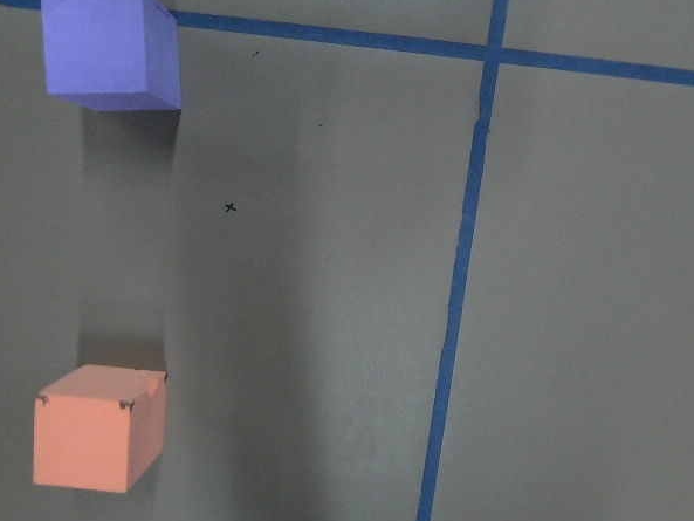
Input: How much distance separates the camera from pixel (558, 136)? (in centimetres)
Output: I'd estimate 36.5cm.
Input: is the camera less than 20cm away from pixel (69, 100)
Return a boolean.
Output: false
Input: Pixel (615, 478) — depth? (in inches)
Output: About 15.4in from the camera.
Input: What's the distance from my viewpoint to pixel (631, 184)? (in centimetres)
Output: It's about 36.7cm away.
